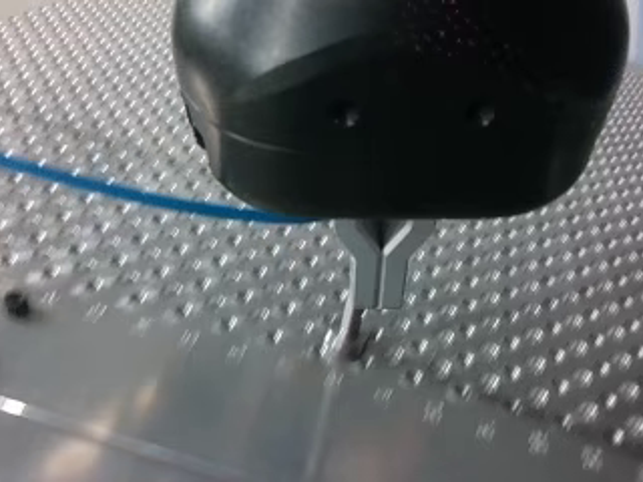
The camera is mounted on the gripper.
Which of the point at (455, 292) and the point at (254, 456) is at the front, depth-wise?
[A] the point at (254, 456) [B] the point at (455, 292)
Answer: A
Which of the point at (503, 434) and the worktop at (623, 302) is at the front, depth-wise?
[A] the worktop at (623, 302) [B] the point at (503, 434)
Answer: B
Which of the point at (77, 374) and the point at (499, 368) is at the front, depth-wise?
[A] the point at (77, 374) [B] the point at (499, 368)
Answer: A
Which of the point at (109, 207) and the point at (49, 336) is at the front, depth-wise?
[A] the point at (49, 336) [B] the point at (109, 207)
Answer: A
